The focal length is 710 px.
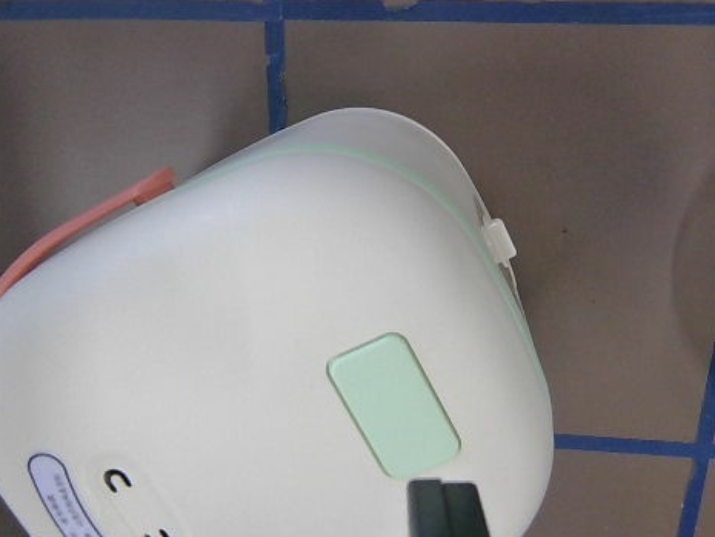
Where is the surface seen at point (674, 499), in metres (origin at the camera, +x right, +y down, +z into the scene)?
(0.190, 0.139, 0.418)

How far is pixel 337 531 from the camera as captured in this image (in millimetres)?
227

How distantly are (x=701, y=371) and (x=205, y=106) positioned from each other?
12.05 inches

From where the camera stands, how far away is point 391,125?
306 millimetres

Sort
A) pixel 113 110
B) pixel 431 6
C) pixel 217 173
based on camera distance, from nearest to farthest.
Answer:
pixel 217 173
pixel 431 6
pixel 113 110

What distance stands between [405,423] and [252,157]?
94mm

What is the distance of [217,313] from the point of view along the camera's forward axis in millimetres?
206

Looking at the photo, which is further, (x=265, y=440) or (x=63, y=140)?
(x=63, y=140)

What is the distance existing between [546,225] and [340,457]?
20.3cm

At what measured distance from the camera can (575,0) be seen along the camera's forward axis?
0.330m

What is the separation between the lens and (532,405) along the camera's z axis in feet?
0.722

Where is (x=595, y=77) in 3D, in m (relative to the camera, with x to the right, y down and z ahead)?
(0.116, -0.093, 0.341)

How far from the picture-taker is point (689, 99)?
0.338 meters

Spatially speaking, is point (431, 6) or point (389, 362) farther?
point (431, 6)

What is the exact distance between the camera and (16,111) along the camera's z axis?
0.391m

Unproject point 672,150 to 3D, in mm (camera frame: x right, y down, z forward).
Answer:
(158, -59, 348)

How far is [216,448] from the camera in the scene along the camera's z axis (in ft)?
0.721

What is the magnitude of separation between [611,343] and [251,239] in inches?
10.13

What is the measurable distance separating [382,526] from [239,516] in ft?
0.149

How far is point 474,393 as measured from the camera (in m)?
0.210

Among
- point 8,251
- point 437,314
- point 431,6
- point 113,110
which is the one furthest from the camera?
point 8,251

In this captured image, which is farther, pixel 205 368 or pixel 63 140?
pixel 63 140

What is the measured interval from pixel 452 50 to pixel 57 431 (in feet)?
0.797
